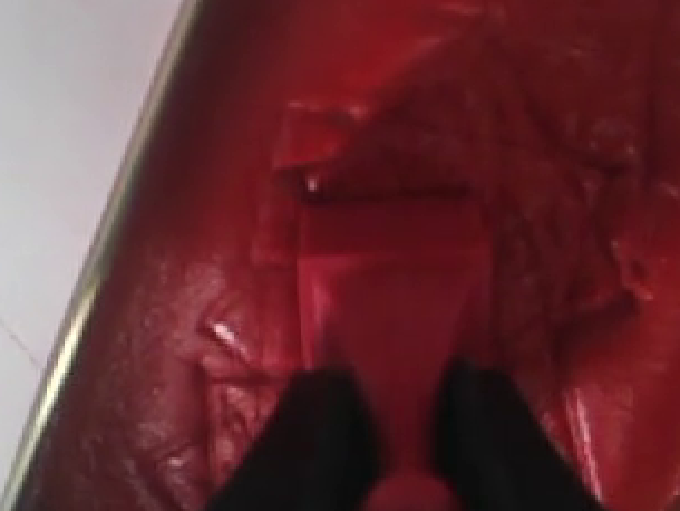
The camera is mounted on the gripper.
How far off is the red oblong tin seen at column 520, row 121 from whoever took this picture?
a: 78 millimeters
b: 48 millimeters
c: 127 millimeters
c
I'd like to know which is nearer the camera: the red stamp seen at column 384, row 300 or the spot at pixel column 76, row 139.
a: the spot at pixel column 76, row 139
b: the red stamp seen at column 384, row 300
b
how far away is the spot at pixel column 438, row 184 from the camera in this shot
a: 263 millimeters
b: 130 millimeters
b
please estimate depth for the spot at pixel column 516, row 105
a: 126 millimeters
b: 486 millimeters
c: 310 millimeters
d: 198 millimeters
a
Checking: how far is the spot at pixel column 50, row 56 from my camera right now?
a: 260 millimeters
b: 132 millimeters
b
depth of the spot at pixel column 190, row 41
a: 122 millimeters
b: 77 millimeters
a
Checking: how far is the spot at pixel column 612, row 246 from my camera right now?
a: 133 millimeters
b: 76 millimeters
c: 234 millimeters
a
What's the straight distance from the red oblong tin seen at column 520, row 121 over to the red stamp seen at column 384, row 300?
a: 58 millimeters
b: 28 millimeters
b
